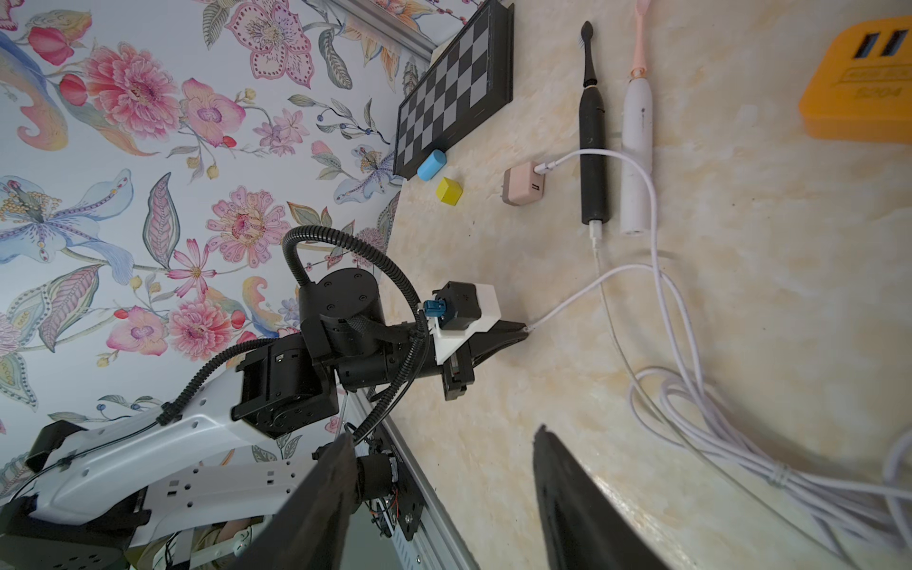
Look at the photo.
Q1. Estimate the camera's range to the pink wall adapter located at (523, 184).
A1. ~38 cm

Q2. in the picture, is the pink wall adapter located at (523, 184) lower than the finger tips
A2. no

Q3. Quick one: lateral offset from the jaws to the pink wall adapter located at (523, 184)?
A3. right by 9 cm

